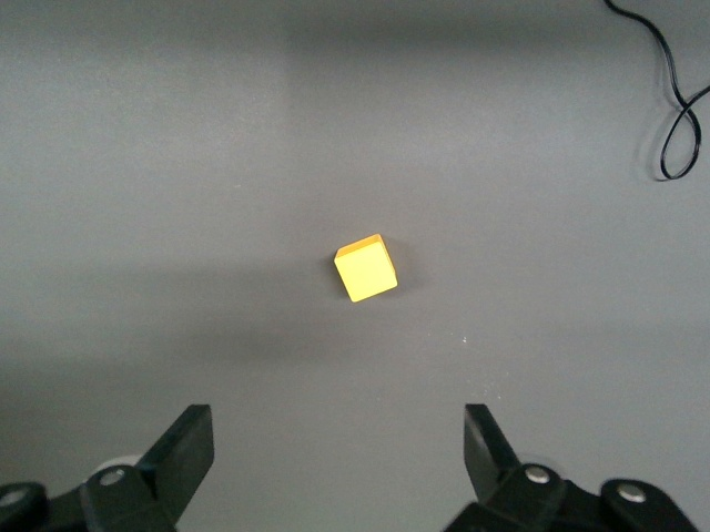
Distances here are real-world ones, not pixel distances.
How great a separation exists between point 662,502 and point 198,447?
0.128 m

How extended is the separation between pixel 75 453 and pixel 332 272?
0.420 m

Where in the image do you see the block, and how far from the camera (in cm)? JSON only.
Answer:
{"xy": [366, 269], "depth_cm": 43.1}

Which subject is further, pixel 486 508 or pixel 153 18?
pixel 153 18

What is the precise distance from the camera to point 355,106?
0.442 meters

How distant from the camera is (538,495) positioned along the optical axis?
96mm

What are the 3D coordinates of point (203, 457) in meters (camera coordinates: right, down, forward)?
(-0.052, 0.064, 0.145)

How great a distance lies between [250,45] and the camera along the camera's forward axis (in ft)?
1.412

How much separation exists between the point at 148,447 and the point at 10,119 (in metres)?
0.414

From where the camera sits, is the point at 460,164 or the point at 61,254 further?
the point at 61,254

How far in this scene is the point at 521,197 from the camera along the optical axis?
46.1cm

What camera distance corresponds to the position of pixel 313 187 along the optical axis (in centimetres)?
46.4

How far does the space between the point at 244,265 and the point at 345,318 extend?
0.130 metres

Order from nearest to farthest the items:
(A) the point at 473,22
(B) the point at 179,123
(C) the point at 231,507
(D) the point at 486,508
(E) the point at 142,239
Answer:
(D) the point at 486,508 → (A) the point at 473,22 → (B) the point at 179,123 → (E) the point at 142,239 → (C) the point at 231,507

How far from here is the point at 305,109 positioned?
0.444m

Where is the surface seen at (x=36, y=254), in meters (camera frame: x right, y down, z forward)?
(-0.370, -0.015, 0.489)

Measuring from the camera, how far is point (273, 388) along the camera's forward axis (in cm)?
52.4

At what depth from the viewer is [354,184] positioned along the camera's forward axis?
0.462 meters
